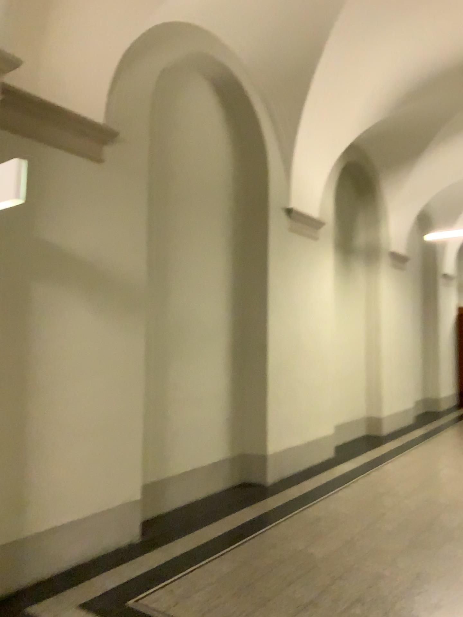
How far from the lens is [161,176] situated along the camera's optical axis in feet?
15.5

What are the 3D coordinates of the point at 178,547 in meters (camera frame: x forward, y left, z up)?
(3.76, 0.39, -1.74)

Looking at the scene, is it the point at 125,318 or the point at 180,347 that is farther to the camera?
the point at 180,347

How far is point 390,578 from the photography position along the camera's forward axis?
3.34 m

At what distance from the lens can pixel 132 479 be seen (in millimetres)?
3928

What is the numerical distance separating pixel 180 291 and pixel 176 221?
65cm

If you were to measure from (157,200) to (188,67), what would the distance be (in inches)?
53.5

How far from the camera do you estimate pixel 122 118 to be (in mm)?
3951

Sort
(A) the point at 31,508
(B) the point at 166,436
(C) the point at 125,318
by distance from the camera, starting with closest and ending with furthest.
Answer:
1. (A) the point at 31,508
2. (C) the point at 125,318
3. (B) the point at 166,436

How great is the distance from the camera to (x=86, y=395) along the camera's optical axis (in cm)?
362

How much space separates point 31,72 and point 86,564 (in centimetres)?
324

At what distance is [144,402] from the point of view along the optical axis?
4434 mm

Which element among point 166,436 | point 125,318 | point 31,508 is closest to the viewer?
point 31,508

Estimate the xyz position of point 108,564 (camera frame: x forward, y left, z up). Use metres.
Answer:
(3.49, 0.83, -1.73)

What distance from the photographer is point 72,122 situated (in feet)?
11.6

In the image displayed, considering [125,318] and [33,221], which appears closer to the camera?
[33,221]

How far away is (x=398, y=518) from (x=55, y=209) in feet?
12.1

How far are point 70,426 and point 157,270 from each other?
1.68 meters

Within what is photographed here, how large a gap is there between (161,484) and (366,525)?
1.77m

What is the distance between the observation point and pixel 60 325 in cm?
345

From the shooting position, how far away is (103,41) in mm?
3760

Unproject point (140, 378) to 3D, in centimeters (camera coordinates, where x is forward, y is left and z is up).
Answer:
(406, 72, -56)
